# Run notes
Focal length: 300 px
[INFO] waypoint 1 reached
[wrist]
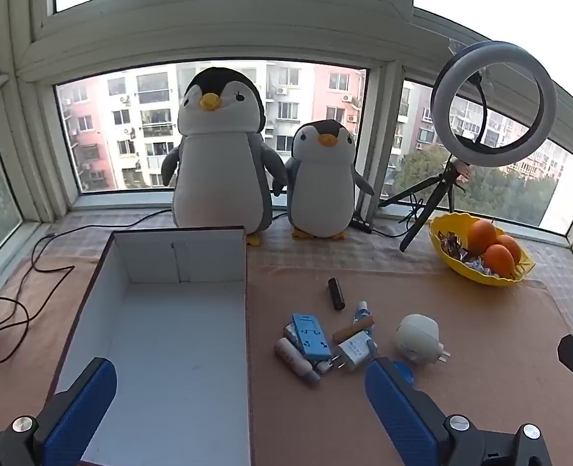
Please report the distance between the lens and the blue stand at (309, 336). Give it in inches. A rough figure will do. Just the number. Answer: 14
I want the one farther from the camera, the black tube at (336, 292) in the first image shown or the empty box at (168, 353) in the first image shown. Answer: black tube
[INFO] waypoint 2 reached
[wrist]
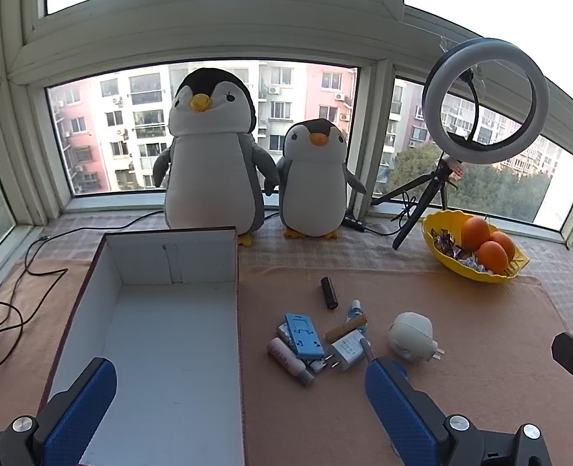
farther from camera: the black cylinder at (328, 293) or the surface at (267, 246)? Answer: surface at (267, 246)
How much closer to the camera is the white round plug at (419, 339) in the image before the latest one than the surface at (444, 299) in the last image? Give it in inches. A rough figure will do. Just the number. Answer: 5
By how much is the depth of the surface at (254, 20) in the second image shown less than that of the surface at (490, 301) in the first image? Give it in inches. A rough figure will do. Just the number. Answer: 3
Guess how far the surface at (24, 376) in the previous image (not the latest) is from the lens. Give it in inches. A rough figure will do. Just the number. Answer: 10
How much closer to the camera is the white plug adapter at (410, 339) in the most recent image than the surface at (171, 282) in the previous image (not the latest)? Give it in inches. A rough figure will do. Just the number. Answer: 4
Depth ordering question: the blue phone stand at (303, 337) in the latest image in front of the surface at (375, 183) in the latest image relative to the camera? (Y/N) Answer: Y
